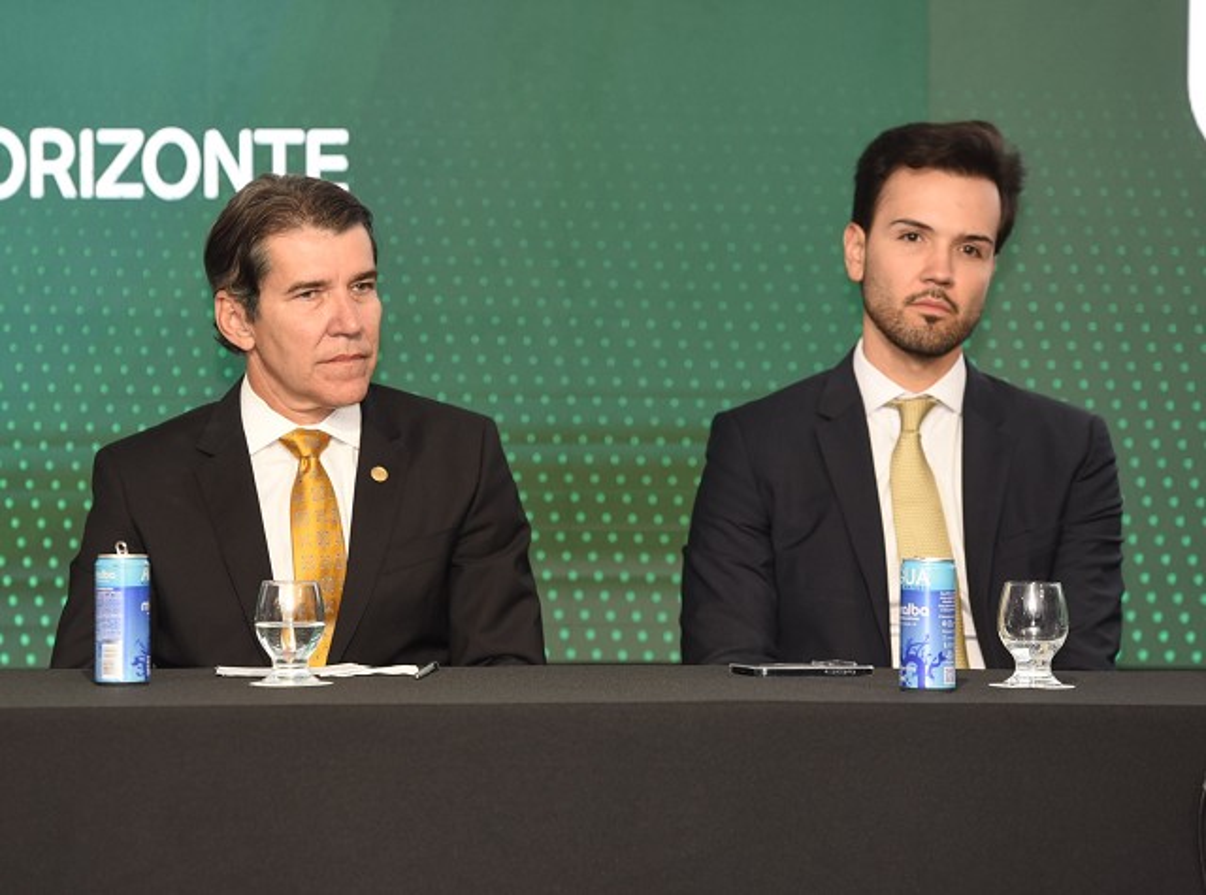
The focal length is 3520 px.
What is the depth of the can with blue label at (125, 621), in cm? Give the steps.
Edges: (122, 541), (122, 684)
Physical size ≈ 19.8 cm
Apparent size = 684 - 541 = 143 px
Depth = focal length × physical size / apparent size = 3520 × 19.8 / 143 = 487.4 cm
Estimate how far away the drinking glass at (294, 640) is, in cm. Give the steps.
Edges: (289, 580), (289, 687)
Physical size ≈ 14.8 cm
Apparent size = 687 - 580 = 107 px
Depth = focal length × physical size / apparent size = 3520 × 14.8 / 107 = 486.9 cm
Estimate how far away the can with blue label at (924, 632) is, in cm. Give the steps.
Edges: (928, 558), (927, 690)
Physical size ≈ 17.7 cm
Apparent size = √((928 - 927)² + (690 - 558)²) = 132 px
Depth = focal length × physical size / apparent size = 3520 × 17.7 / 132 = 472.0 cm
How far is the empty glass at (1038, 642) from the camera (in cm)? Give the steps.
Edges: (1032, 581), (1032, 689)
Physical size ≈ 14.9 cm
Apparent size = 689 - 581 = 108 px
Depth = focal length × physical size / apparent size = 3520 × 14.9 / 108 = 485.6 cm
